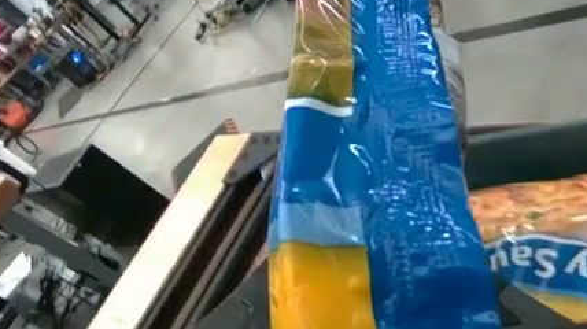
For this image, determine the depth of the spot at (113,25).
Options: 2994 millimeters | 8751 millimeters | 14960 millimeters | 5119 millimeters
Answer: 5119 millimeters
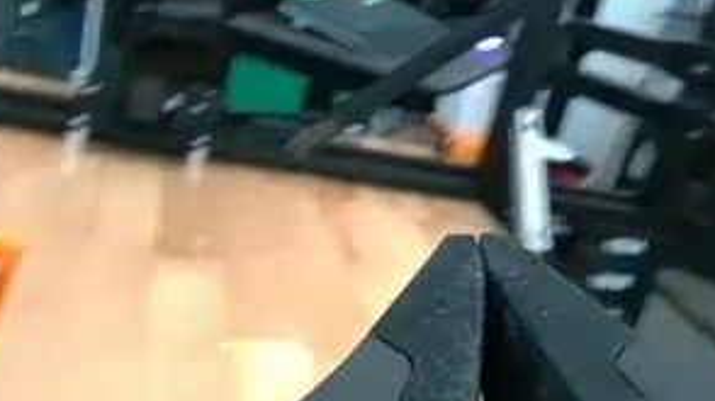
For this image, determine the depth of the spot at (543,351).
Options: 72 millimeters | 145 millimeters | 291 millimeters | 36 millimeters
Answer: 72 millimeters
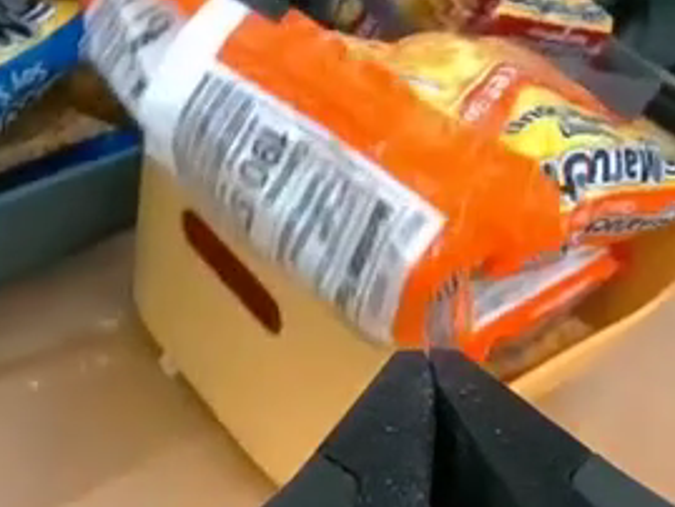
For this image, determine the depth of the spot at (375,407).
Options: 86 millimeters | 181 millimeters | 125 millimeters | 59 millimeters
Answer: 86 millimeters
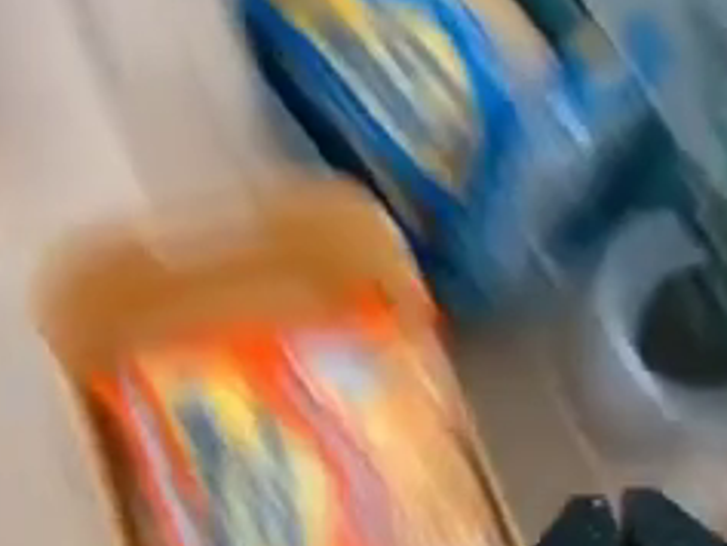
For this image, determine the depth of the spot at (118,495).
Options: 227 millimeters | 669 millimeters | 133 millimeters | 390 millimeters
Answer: 390 millimeters
